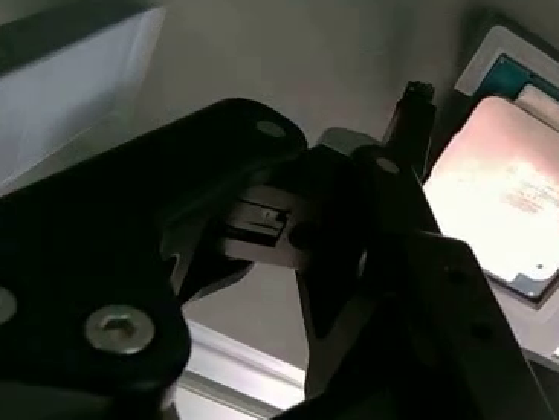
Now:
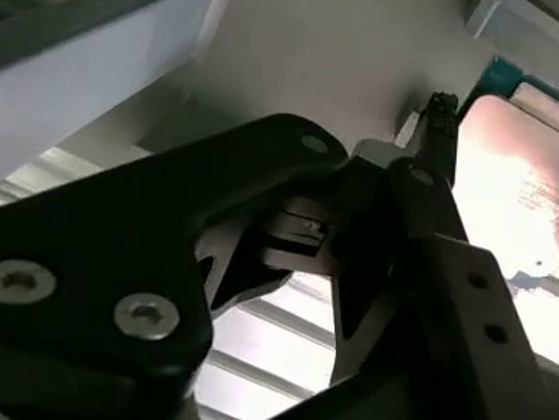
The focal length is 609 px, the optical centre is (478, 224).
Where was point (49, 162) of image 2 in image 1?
out of view
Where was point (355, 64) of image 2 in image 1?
[321, 121]
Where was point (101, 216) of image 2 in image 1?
on the gripper
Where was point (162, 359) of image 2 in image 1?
on the gripper
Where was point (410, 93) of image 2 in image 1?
hidden
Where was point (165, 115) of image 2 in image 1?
hidden
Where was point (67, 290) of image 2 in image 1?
on the gripper
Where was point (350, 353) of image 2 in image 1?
on the gripper
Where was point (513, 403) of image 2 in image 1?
on the gripper
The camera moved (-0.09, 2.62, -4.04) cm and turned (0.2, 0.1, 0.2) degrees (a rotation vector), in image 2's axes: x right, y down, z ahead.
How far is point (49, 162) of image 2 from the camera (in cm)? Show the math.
Same point in image 1: out of view, so can't triangulate
Depth: about 22.9 cm
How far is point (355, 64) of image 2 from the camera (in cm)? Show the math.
Same point in image 1: (321, 121)
Lens distortion: small
With the camera's turn undone = (321, 121) rotated by (-0.2, -0.1, -0.2) degrees = (320, 124)
Shift in y = 124 - 64 = 60 px
Pixels from centre = 124 - 224 = -100 px
Depth = (focal length * move down - pixels from centre * move ahead) / shift = (609 * 2.62 - (-100) * (-4.04)) / 60 = (1595.58 - 404) / 60 = 1191.58 / 60 = 19.9 cm
